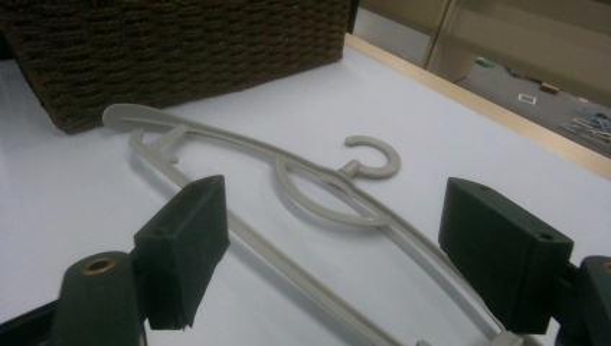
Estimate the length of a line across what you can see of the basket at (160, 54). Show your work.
True size ≈ 31.9 cm
Opposite edges: (20, 66), (314, 66)
Size in pixels = 314 - 20 = 294 px
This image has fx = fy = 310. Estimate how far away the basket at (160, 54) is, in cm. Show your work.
Distance from the camera = focal length · true size / size in pixels = 310 · 31.9 / 294 = 33.6 cm
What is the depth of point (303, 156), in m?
0.309
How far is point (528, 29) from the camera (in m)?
1.317
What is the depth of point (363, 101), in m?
0.400
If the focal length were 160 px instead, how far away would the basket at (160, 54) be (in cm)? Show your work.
Distance from the camera = focal length · true size / size in pixels = 160 · 31.9 / 294 = 17.4 cm
